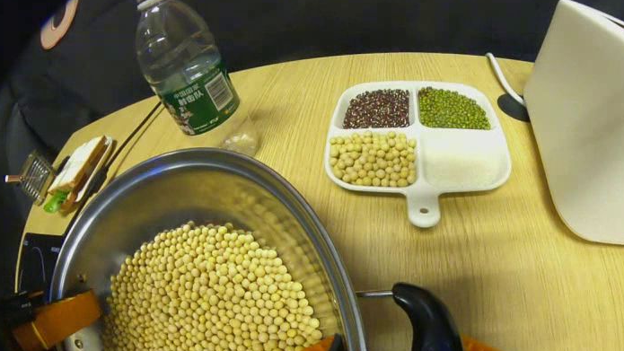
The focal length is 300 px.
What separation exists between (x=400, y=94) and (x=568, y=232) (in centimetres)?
22.3

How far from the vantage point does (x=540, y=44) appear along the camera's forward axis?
0.341m

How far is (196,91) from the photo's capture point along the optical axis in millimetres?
207

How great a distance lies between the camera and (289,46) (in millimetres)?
477

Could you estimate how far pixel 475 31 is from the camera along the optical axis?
0.373m

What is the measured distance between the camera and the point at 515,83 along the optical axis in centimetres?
28.7

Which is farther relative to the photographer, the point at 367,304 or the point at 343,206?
the point at 343,206

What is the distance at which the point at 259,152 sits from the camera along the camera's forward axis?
0.299 metres

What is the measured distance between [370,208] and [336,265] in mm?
105

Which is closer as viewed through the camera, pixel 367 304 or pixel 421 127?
pixel 367 304

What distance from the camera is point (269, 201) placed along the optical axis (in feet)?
0.553

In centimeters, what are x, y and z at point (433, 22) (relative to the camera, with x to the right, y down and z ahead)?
(17.0, -29.4, 38.4)

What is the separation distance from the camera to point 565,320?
109 millimetres

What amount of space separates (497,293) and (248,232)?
18.2cm

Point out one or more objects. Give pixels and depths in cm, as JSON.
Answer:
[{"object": "pot", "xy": [176, 193], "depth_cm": 20.9}]

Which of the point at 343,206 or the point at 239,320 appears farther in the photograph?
the point at 343,206

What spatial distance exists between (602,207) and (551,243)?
5.5 centimetres

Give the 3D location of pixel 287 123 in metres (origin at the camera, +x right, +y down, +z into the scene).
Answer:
(-0.029, -0.066, 0.321)
